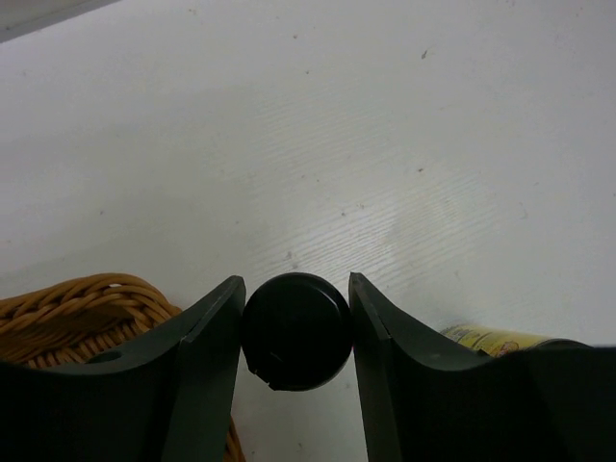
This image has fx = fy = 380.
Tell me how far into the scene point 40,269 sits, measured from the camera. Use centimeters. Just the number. 24.7
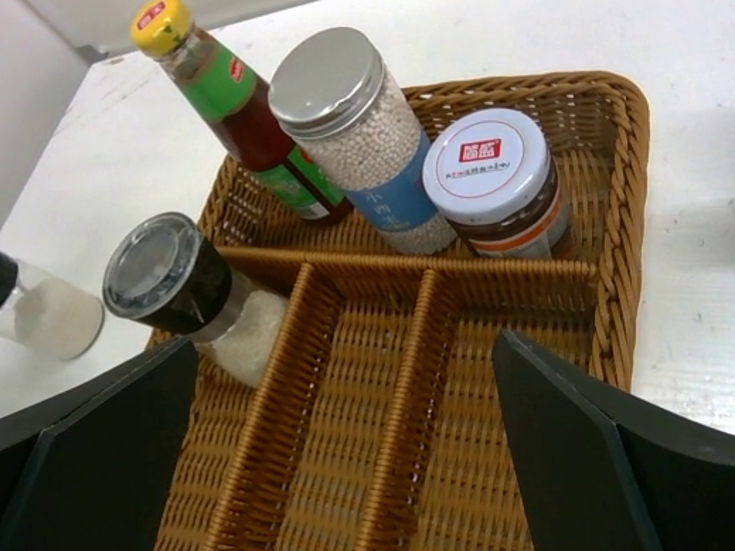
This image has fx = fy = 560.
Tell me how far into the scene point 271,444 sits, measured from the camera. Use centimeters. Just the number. 32.3
